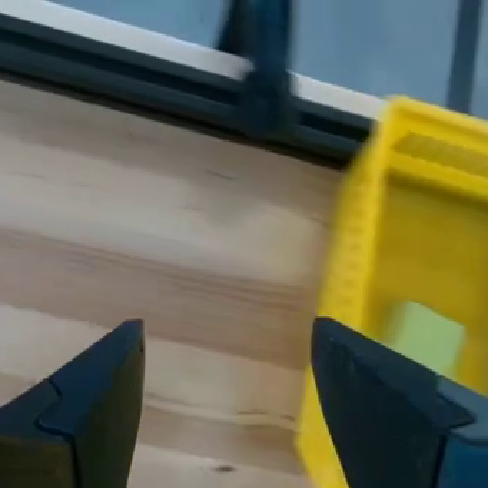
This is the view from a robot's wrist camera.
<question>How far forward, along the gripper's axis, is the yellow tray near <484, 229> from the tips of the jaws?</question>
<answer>Roughly 12.2 centimeters</answer>
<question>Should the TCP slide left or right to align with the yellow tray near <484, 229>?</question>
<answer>Right</answer>
